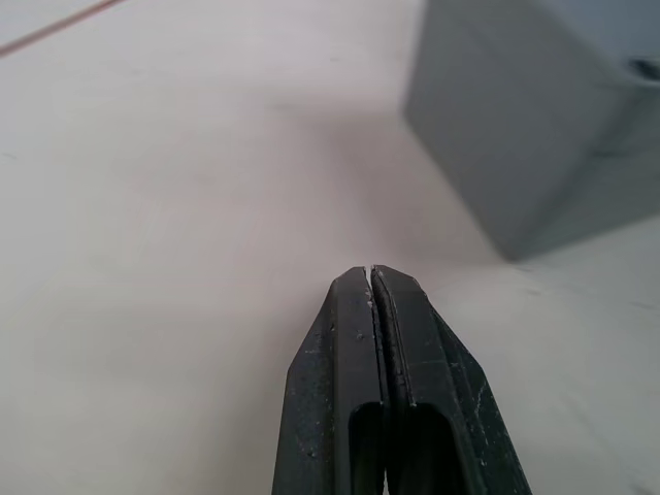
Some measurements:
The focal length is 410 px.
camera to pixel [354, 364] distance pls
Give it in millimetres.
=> Roughly 63 millimetres from the viewpoint.
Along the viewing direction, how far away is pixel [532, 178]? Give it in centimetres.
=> Pixel [532, 178] sits about 9.7 centimetres away.
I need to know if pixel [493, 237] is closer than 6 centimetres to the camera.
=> No
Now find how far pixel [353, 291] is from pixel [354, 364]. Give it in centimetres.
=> Around 1.8 centimetres.
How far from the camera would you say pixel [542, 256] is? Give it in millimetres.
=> It's about 112 millimetres away.
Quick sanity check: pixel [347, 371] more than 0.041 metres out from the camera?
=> Yes
